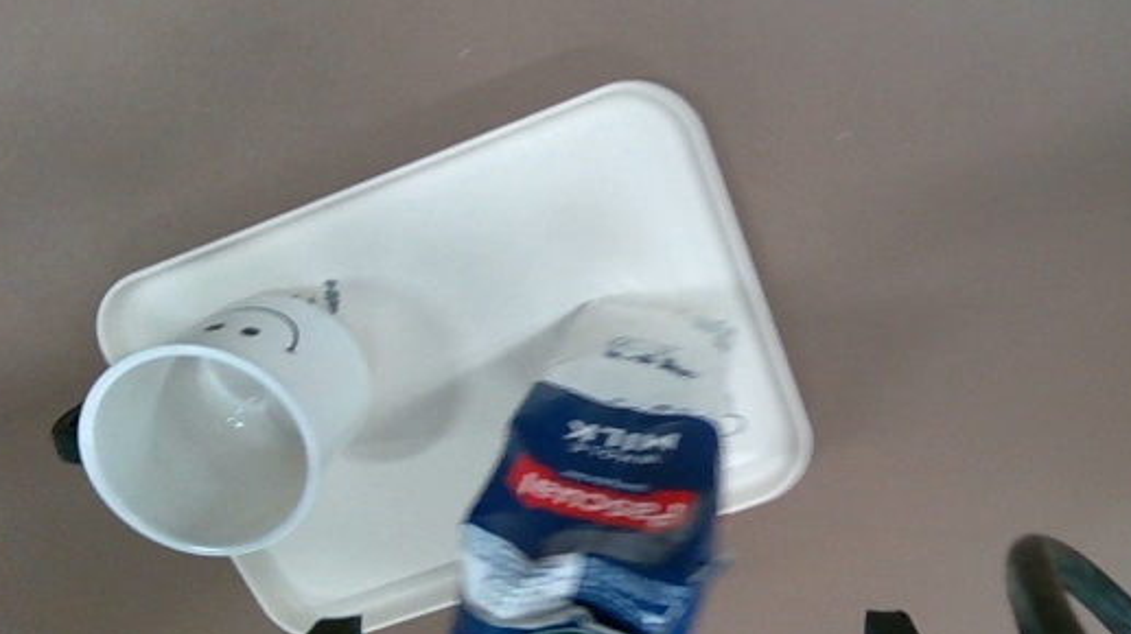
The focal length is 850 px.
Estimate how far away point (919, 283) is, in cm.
41.3
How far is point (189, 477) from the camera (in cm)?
37.6
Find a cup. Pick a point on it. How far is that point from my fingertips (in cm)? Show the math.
Where the fingertips would meet: at (614, 626), depth ≈ 16.4 cm
Cup: at (211, 433), depth ≈ 40.1 cm
Forward = object depth - fingertip depth = 40.1 - 16.4 = 23.7 cm
Right of the fingertips ≈ -20.8 cm
Down from the fingertips ≈ -0.5 cm
Distance = sqrt(forward^2 + right^2 + down^2) = sqrt(23.7^2 + (-20.8)^2 + (-0.5)^2) = 31.5 cm
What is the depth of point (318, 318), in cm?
39.3
